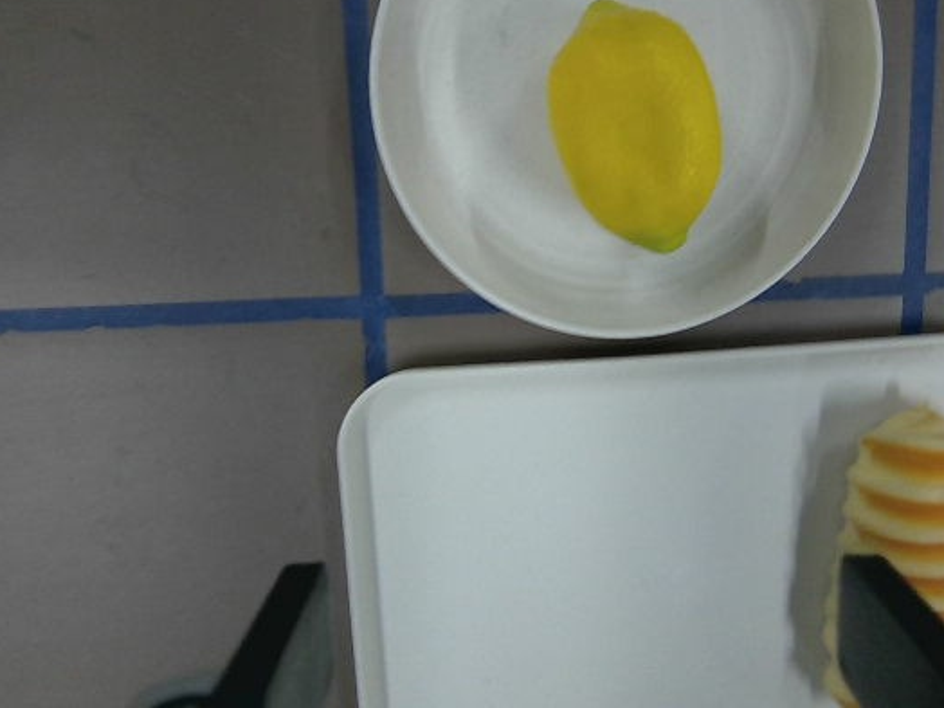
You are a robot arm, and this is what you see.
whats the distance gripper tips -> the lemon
172 millimetres
